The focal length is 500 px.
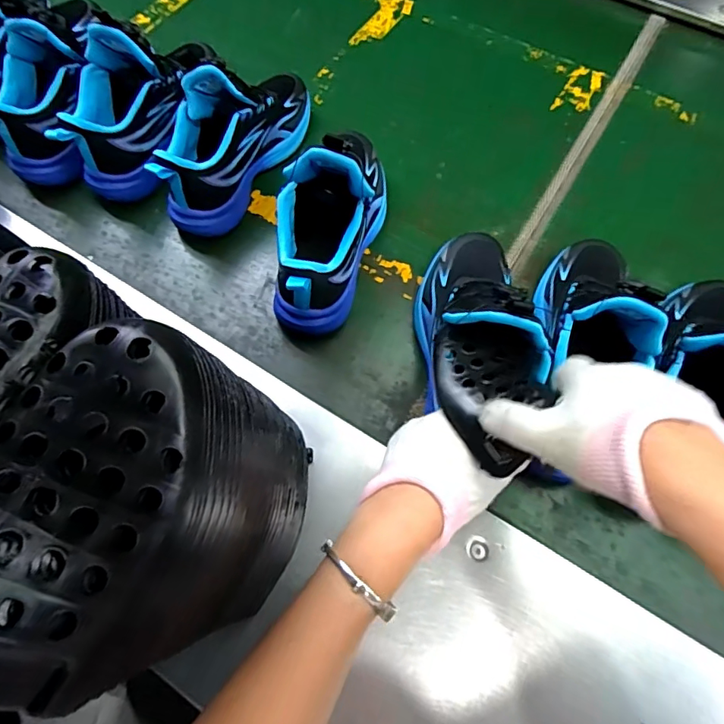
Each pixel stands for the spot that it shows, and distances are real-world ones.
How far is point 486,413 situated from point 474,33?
0.662m

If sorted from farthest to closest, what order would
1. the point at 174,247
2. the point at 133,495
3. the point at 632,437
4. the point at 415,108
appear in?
the point at 415,108 → the point at 174,247 → the point at 632,437 → the point at 133,495

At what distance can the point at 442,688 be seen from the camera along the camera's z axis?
407 mm

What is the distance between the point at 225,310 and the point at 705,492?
43.7cm

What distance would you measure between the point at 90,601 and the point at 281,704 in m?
0.149

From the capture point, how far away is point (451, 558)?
42.8 centimetres

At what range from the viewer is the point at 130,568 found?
0.199 metres

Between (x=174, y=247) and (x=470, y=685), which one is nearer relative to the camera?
(x=470, y=685)

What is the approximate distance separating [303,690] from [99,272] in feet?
1.407

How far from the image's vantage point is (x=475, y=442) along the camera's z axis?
13.76 inches

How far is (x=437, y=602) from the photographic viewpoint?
420mm

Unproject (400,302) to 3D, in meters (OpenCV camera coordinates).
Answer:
(0.041, -0.065, 0.540)

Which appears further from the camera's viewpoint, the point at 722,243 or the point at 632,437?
the point at 722,243

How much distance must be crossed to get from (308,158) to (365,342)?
0.636 feet

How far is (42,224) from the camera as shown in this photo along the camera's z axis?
56.7 centimetres

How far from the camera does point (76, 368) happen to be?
0.665 ft

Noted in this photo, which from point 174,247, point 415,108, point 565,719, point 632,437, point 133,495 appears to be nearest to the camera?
point 133,495

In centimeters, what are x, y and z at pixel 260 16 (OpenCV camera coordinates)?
(-15.4, -52.5, 72.3)

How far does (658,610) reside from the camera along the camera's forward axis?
1.439ft

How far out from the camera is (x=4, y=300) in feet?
0.775

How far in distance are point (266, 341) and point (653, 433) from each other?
36.4 cm

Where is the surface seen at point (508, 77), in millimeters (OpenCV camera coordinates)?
(208, -405, 692)

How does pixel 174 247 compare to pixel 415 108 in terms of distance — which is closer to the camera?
pixel 174 247
